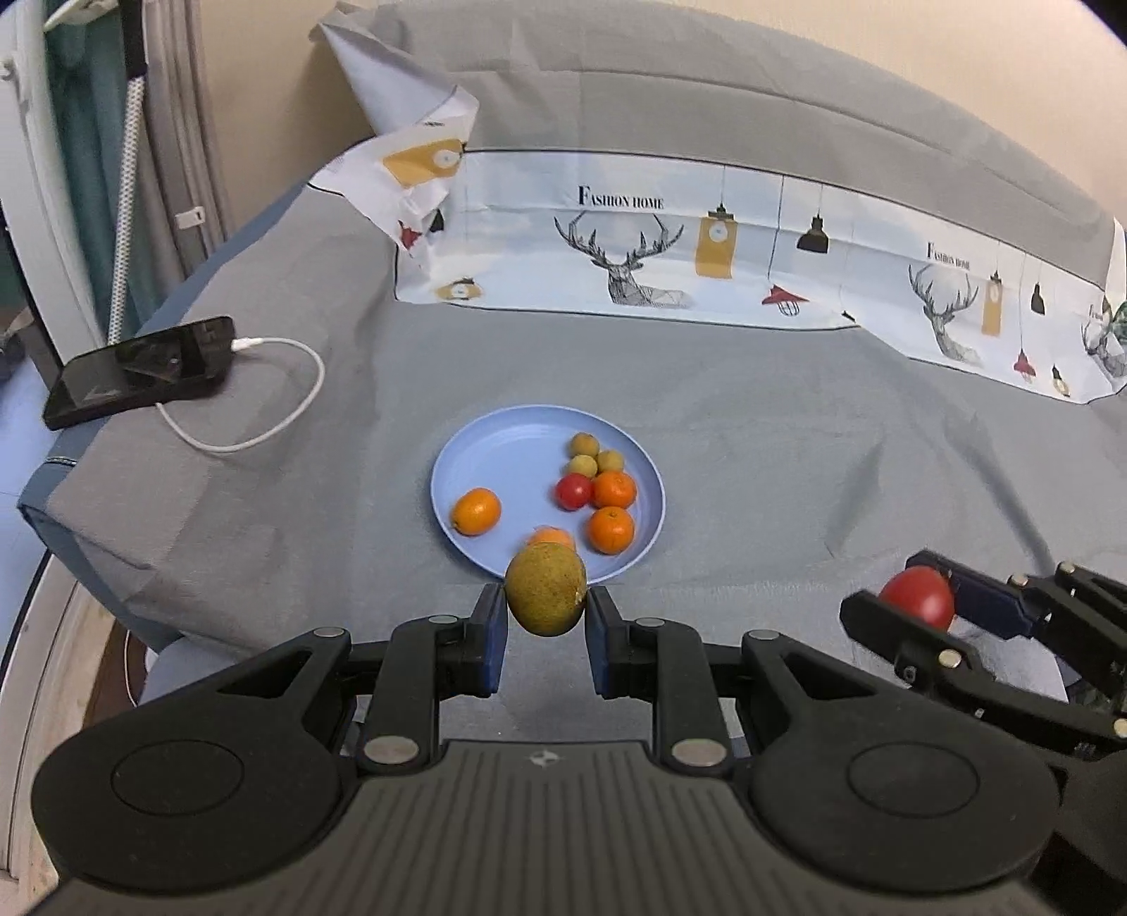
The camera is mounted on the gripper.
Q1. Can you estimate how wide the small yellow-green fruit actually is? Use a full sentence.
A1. A gripper closing on the small yellow-green fruit needs an opening of about 0.9 inches.

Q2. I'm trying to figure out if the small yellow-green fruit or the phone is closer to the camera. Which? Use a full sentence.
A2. Of the phone and the small yellow-green fruit, the one nearer the lens is the small yellow-green fruit.

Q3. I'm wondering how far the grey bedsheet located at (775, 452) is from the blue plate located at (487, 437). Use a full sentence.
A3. The 3D distance between the blue plate and the grey bedsheet comes to 11.6 inches.

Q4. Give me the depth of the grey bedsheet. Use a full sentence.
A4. From the viewpoint of this photo, the grey bedsheet is 20.2 inches away.

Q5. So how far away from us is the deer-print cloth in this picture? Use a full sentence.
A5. The deer-print cloth has a depth from the camera of 28.7 inches.

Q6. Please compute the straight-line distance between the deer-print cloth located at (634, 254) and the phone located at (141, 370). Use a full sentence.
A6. Measured in 3D, the distance from the deer-print cloth to the phone is 26.0 inches.

